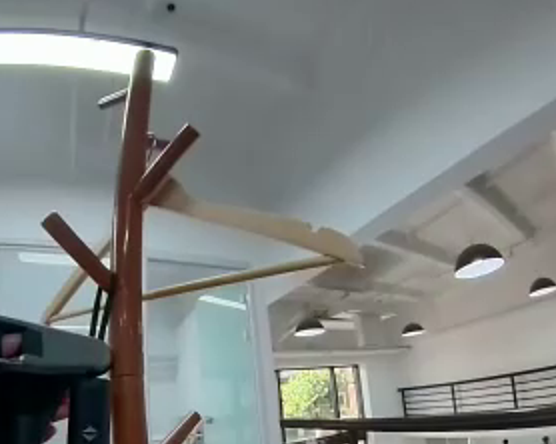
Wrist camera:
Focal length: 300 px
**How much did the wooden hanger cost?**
The photo doesn't show what the hanger cost, so I can't tell.

**Of the spot at [249, 109] and the pole seen at [129, 261], which is a longer way from the camera? Use a full sentence.**
Looking at the spot at [249, 109] and the pole seen at [129, 261], the one further back is the spot at [249, 109].

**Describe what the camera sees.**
A reddish-brown wooden coat stand rises on the left with a pale wooden hanger on one of its pegs, and part of a dark object shows at the lower left edge. Behind it is a bright indoor space with a glass partition and a lit ceiling light. On the right, dome-shaped lamps hang from the ceiling, with a window and a dark railing below.

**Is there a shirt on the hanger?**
No, the hanger is empty.

